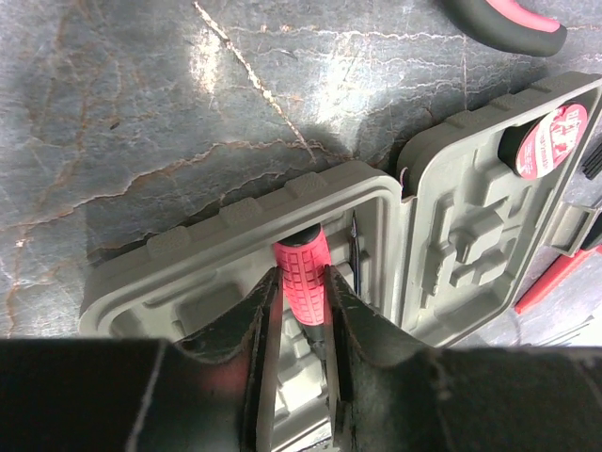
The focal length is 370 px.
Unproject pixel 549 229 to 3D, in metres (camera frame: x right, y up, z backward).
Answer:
(0.165, -0.001, -0.247)

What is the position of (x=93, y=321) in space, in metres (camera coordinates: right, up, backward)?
(-0.065, -0.029, -0.111)

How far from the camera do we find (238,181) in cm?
13.6

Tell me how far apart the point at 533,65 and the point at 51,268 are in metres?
0.223

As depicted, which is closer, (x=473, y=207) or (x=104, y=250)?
(x=104, y=250)

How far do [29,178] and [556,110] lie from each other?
0.209 m

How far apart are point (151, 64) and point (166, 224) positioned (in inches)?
2.14

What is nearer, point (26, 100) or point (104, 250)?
point (26, 100)

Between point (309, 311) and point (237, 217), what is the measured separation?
60mm

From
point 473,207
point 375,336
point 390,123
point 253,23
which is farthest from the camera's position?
point 473,207

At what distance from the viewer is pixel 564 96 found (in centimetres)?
15.9

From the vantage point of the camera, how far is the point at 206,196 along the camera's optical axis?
0.436 feet

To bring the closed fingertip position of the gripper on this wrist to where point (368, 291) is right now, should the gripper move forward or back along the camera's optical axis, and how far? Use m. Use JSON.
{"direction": "forward", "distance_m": 0.041}

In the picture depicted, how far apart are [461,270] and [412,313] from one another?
0.141 feet

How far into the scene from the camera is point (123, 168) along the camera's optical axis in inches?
4.44

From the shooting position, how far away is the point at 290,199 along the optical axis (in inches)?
5.09

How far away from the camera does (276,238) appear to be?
12.4cm

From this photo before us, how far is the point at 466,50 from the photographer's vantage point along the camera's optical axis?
15.1 centimetres

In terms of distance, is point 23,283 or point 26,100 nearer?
point 26,100

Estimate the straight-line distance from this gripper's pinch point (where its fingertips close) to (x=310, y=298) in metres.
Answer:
0.013

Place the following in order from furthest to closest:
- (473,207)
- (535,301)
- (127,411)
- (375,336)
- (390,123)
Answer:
1. (535,301)
2. (473,207)
3. (390,123)
4. (375,336)
5. (127,411)

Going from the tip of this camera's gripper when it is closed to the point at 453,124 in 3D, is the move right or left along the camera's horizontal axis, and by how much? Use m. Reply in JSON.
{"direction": "right", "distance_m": 0.063}

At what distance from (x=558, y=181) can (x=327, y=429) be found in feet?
0.921

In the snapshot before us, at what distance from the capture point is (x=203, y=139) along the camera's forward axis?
0.120 m

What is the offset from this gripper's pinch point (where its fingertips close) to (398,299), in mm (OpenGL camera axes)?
(56, -23, -66)

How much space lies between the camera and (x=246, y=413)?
0.061m

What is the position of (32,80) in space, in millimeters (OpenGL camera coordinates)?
(-68, 36, -90)
